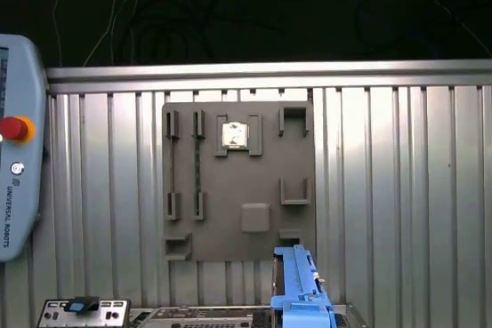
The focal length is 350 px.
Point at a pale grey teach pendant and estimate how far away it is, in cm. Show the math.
Location: (15, 152)
Endpoints: (20, 36), (20, 253)
Span in the image = 253 - 36 = 217 px
True span ≈ 28.4 cm
Distance from the camera = focal length · true span / span in the image = 350 · 28.4 / 217 = 45.8 cm
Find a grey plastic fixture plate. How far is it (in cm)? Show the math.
Location: (237, 179)
Endpoints: (236, 102), (240, 260)
Span in the image = √((240 - 236)² + (260 - 102)²) = 158 px
True span ≈ 21.7 cm
Distance from the camera = focal length · true span / span in the image = 350 · 21.7 / 158 = 48.1 cm
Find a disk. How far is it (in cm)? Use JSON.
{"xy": [300, 321], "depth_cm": 12.7}
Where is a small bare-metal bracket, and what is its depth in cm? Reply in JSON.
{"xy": [82, 314], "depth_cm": 35.9}
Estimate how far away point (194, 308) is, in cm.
47.8
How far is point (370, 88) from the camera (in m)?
0.491
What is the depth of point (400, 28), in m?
1.323
